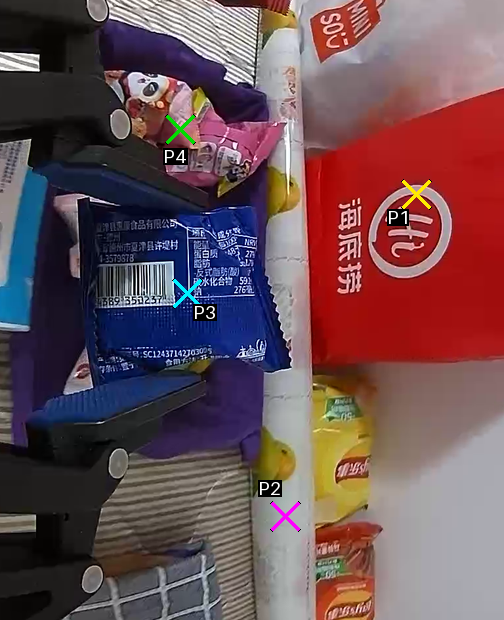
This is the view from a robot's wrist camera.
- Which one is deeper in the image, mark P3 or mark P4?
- Mark P4.
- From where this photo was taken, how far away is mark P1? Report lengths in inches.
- 12.5 inches.
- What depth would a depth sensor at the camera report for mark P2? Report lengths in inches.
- 13.2 inches.
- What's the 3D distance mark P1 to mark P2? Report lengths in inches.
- 12.3 inches.
